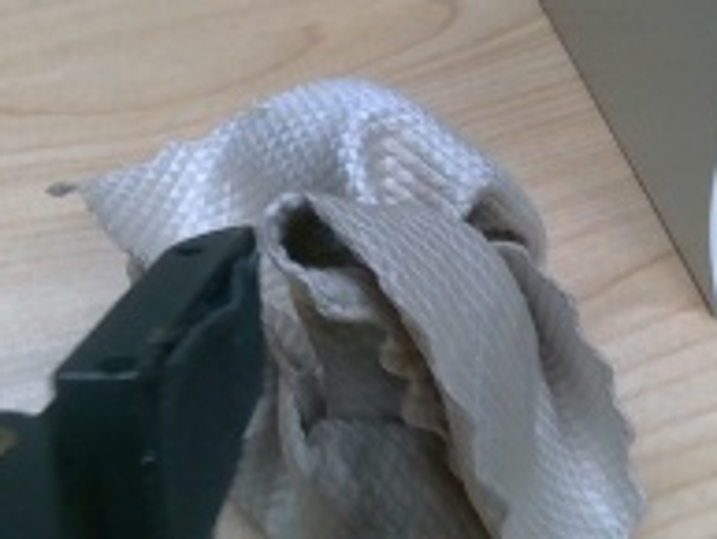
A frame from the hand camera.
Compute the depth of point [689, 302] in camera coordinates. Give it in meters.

0.195

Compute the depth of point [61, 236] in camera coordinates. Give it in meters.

0.198

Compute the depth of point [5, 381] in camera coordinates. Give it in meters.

0.182

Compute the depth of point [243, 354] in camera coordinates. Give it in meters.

0.092

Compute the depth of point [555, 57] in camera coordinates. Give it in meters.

0.228

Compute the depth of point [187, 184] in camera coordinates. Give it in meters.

0.165

